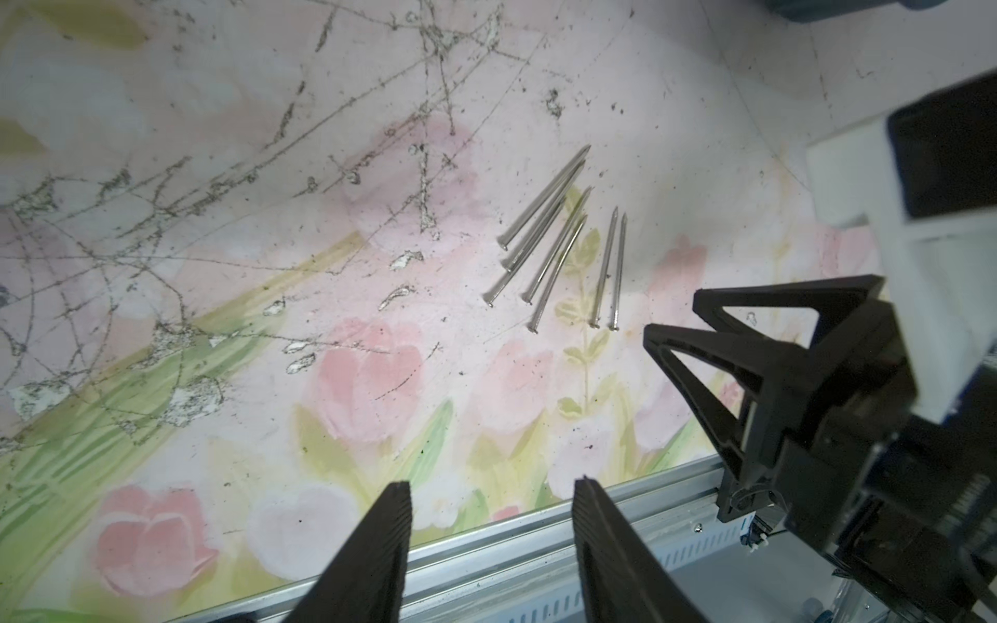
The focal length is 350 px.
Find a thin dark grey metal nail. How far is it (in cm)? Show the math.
Pixel: (600, 286)
Edge pixels: (593, 327), (613, 211)
Apparent size = √((613 - 593)² + (327 - 211)²) = 118 px
Physical size ≈ 7.4 cm
Depth = focal length · physical size / apparent size = 350 · 7.4 / 118 = 21.9 cm
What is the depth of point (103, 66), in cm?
12.6
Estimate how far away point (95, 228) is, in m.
0.137
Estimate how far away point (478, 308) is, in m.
0.208
